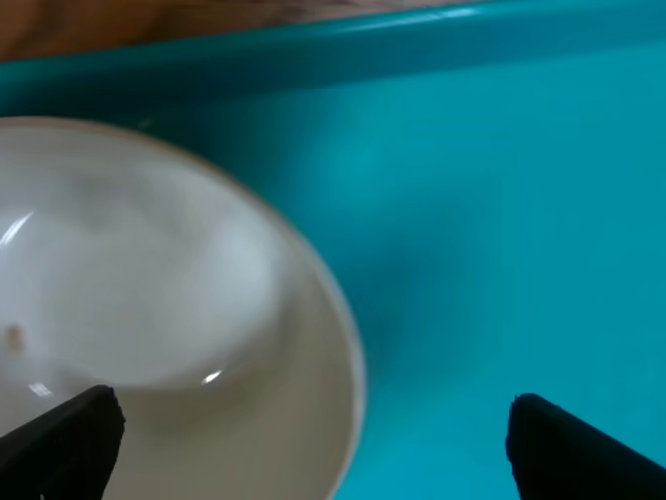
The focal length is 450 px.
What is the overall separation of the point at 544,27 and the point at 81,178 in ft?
0.425

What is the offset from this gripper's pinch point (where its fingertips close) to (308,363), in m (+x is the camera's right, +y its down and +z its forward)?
(-0.003, 0.002, 0.048)

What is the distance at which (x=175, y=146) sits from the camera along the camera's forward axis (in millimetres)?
125

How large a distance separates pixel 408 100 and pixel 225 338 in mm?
91

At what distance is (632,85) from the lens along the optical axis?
0.134 meters

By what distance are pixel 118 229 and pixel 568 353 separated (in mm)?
155

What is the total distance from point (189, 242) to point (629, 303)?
0.148 meters

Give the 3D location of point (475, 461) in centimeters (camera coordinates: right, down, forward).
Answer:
(5.4, 8.0, 17.2)

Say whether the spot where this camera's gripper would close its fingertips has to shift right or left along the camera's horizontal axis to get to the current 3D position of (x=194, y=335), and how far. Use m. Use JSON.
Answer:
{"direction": "left", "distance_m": 0.040}

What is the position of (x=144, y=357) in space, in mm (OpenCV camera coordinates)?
(-61, 35, 143)

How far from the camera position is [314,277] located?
5.44 inches

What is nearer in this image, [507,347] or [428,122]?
[428,122]

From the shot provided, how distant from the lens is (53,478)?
71mm

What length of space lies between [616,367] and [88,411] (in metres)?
0.171

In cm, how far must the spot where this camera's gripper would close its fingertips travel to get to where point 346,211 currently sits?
6.2

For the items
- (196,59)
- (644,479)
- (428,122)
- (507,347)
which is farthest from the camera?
(507,347)

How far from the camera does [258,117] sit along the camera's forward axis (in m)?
0.125

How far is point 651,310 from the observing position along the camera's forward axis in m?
0.160

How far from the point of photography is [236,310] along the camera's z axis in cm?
14.1

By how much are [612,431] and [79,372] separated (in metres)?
0.194

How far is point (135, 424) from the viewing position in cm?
14.8

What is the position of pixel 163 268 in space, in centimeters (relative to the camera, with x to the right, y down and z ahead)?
(-5.2, 0.6, 13.4)

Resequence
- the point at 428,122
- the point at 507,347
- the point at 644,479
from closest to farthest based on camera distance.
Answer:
the point at 644,479, the point at 428,122, the point at 507,347

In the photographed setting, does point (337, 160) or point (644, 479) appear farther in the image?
point (337, 160)

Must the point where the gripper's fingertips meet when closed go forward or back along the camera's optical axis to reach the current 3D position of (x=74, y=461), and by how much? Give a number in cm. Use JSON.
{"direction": "back", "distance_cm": 1.9}

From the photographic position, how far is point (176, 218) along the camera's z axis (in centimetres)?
12.9
